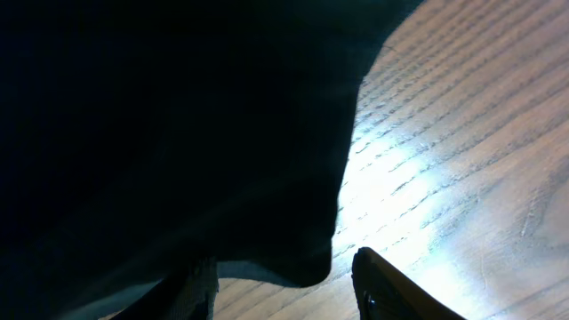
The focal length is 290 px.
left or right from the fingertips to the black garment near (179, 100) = left
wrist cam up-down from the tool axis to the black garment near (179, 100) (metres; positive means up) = +0.050
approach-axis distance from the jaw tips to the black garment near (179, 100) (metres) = 0.013
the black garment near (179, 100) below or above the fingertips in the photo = above
